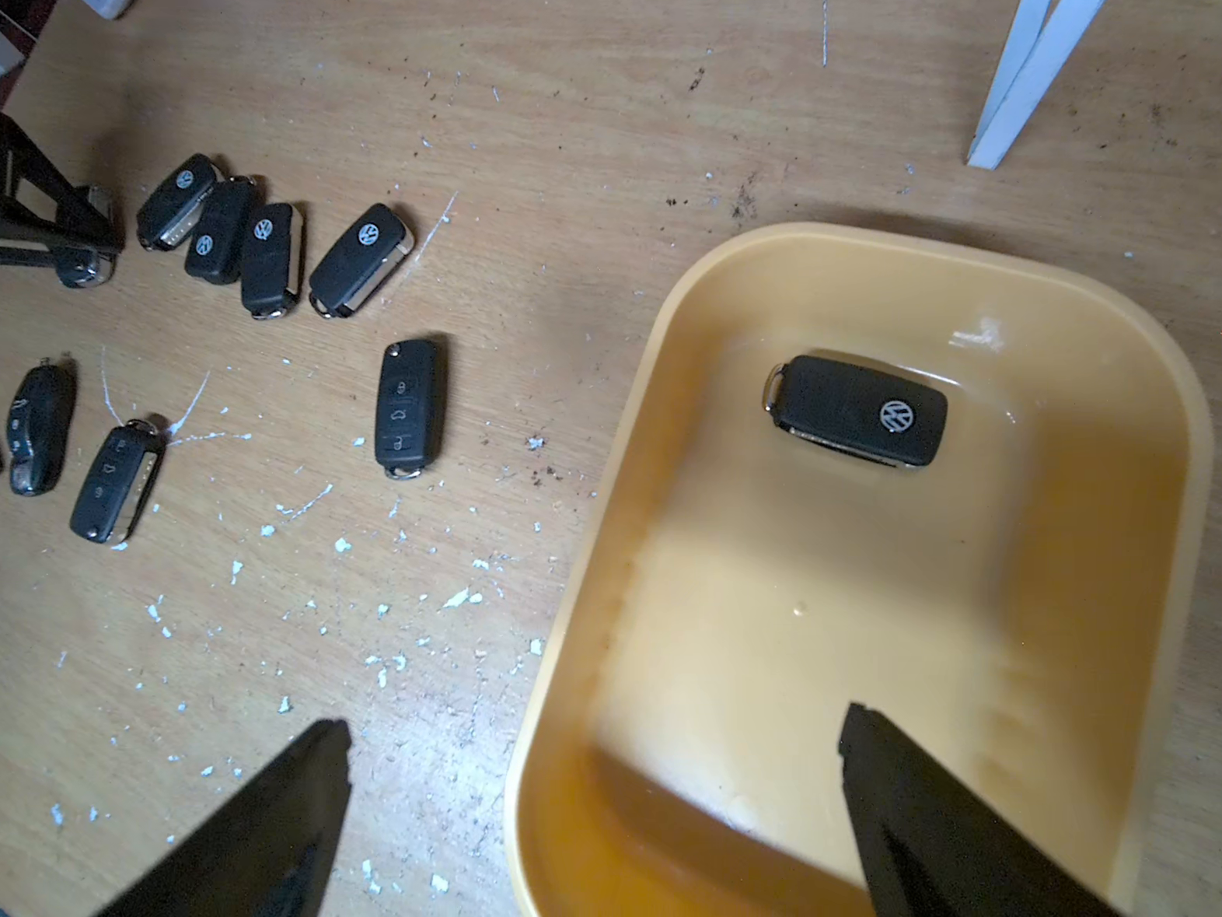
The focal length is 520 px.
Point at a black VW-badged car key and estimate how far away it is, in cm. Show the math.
Pixel: (120, 477)
Edge pixels: (90, 469), (149, 493)
Span in pixels = sqrt((149 - 90)^2 + (493 - 469)^2) = 64 px
True span: about 3.7 cm
Distance from the camera = focal length * true span / span in pixels = 520 * 3.7 / 64 = 30.1 cm
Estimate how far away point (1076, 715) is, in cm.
16.9
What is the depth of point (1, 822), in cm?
29.7
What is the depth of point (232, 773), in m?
0.27
